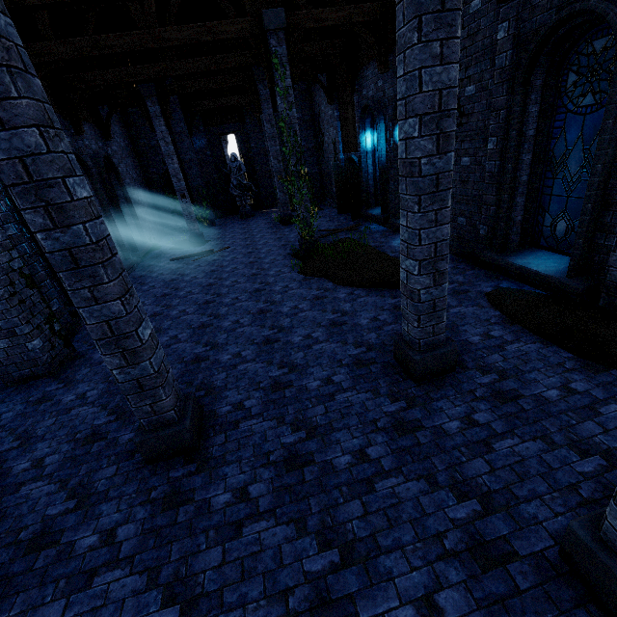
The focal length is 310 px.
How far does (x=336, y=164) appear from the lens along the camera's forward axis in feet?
53.1

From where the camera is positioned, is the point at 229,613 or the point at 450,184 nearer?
the point at 229,613

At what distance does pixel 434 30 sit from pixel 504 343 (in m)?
4.55

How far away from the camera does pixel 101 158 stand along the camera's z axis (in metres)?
12.6

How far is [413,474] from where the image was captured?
3.52 metres

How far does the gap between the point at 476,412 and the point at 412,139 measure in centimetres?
353

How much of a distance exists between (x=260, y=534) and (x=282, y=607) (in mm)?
658

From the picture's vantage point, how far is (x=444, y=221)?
12.6 feet

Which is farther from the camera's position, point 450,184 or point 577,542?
point 450,184

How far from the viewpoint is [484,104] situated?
686cm

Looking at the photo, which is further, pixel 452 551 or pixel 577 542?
pixel 452 551

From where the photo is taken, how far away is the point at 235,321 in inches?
301

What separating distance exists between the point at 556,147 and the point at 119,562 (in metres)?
9.30

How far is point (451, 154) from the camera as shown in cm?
352

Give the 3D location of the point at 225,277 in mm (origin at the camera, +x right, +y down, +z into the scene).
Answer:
(-2927, -1100, 10828)

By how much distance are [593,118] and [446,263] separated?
418 centimetres

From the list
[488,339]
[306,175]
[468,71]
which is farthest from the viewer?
[306,175]

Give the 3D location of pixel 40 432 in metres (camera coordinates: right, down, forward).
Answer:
(-4.50, 2.08, 5.17)

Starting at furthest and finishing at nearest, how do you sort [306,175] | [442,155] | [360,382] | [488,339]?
1. [306,175]
2. [488,339]
3. [360,382]
4. [442,155]

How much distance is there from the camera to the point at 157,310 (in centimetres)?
907

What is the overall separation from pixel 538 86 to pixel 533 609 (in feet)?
25.0

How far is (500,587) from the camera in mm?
2557

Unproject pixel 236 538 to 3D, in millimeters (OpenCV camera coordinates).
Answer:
(-749, 2399, 3219)
